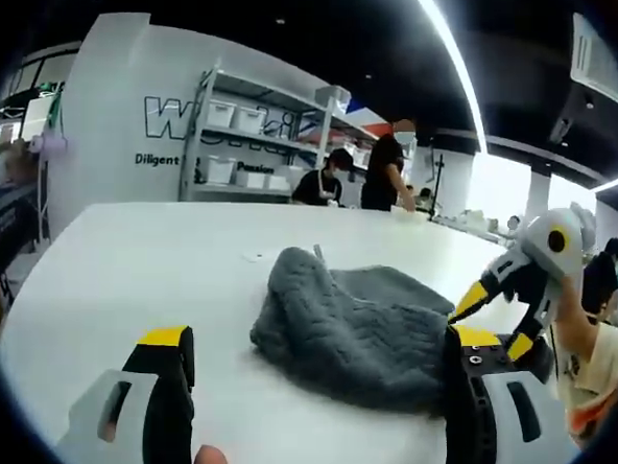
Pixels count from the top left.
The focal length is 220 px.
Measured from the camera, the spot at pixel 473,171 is 4.41 m away.
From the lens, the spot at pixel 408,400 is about 0.13 m away.
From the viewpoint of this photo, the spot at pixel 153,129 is 1.74 m away.
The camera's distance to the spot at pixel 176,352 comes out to 0.07 m.
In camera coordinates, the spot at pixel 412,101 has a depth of 3.40 m.
